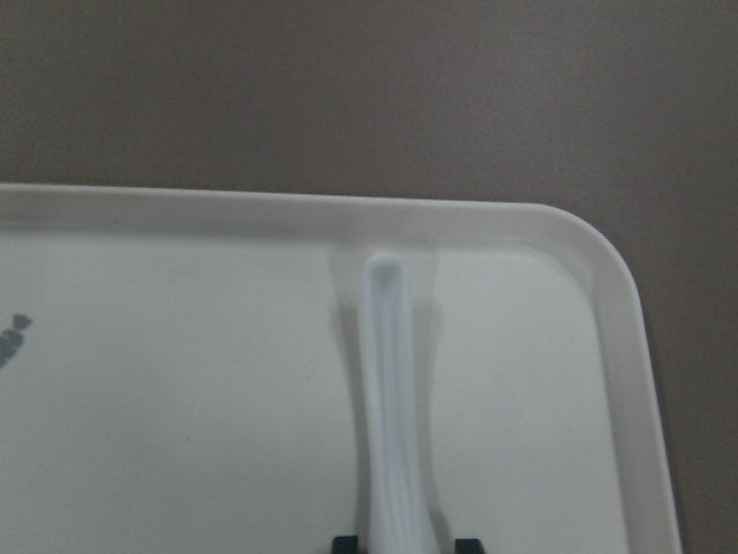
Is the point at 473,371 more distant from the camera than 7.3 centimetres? yes
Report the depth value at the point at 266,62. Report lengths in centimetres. 19.1 centimetres
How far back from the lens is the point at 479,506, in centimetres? 15.9 centimetres
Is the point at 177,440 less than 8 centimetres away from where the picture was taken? no
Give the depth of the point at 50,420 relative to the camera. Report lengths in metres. 0.148 metres
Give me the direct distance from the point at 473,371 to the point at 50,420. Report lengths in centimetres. 12.4 centimetres
